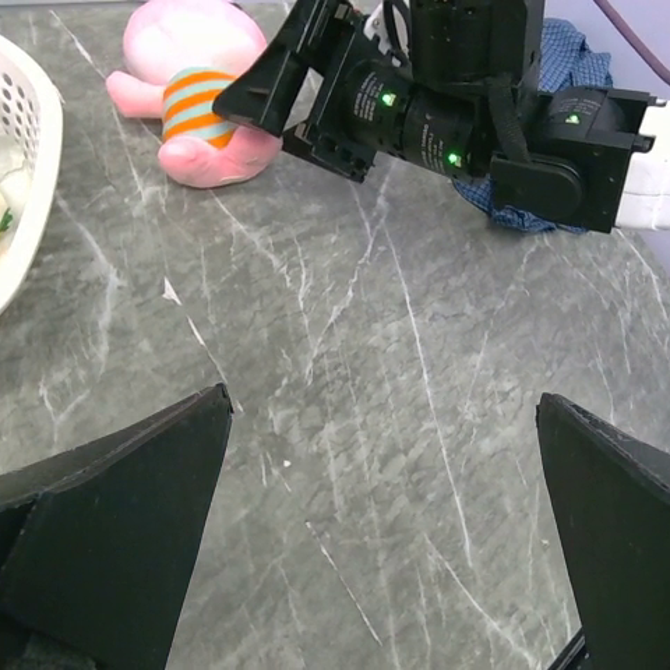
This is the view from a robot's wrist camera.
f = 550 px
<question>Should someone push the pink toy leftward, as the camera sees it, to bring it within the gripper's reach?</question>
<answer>no</answer>
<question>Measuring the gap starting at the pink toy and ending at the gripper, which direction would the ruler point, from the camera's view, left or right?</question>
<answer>right</answer>
